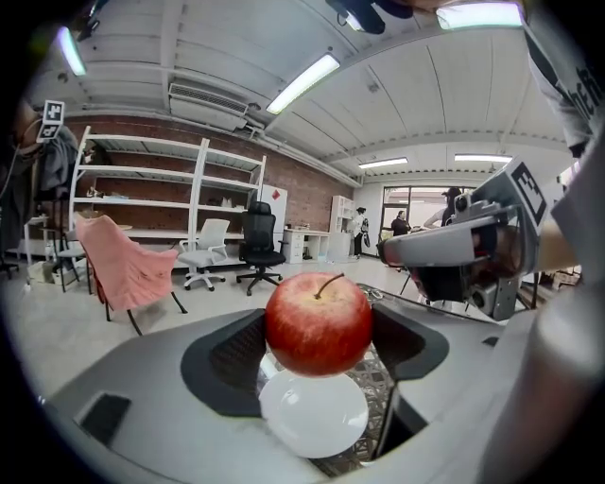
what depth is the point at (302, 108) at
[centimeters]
174.3 centimeters
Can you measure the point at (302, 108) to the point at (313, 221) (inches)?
100.3 inches
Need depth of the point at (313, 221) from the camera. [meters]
3.736 meters
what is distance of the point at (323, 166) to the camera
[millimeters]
3258 millimeters
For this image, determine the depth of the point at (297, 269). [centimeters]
244.6 centimeters
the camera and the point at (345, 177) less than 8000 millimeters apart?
yes
